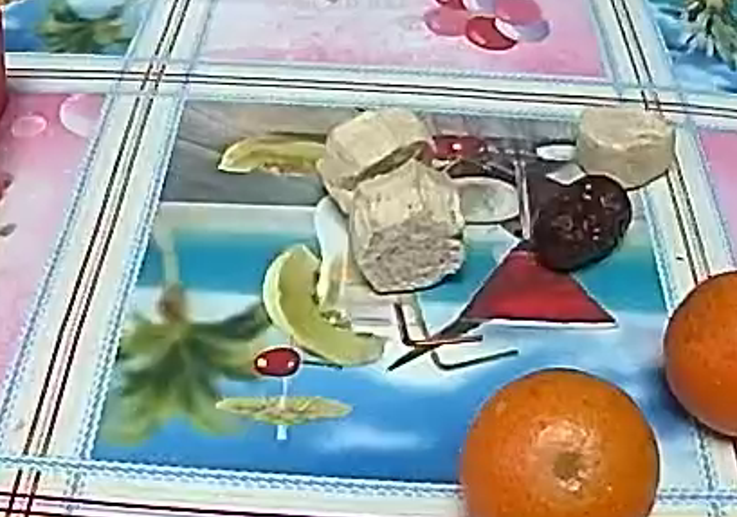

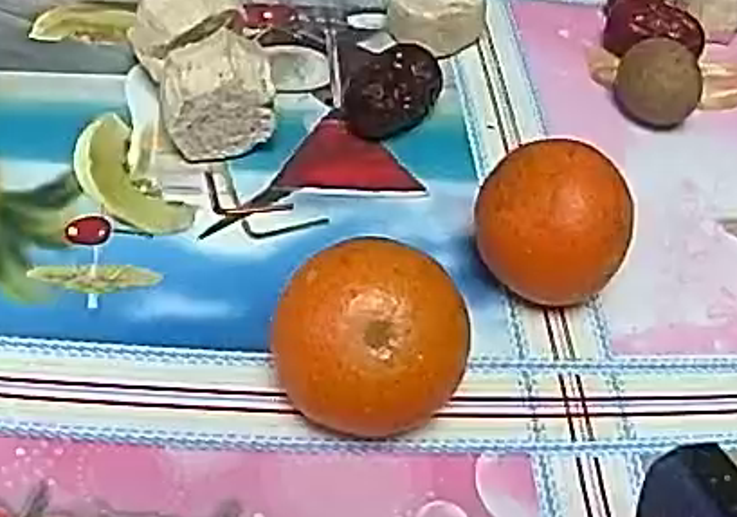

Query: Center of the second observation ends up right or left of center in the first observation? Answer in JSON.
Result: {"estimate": "right"}
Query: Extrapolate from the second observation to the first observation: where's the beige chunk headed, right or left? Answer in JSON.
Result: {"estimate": "right"}
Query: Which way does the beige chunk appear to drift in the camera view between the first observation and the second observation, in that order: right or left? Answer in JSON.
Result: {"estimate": "left"}
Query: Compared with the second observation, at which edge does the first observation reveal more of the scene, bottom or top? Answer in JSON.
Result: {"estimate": "top"}
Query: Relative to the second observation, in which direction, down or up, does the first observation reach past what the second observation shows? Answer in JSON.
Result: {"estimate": "up"}
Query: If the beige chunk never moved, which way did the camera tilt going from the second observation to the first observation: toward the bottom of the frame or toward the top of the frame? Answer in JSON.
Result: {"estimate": "toward the top of the frame"}
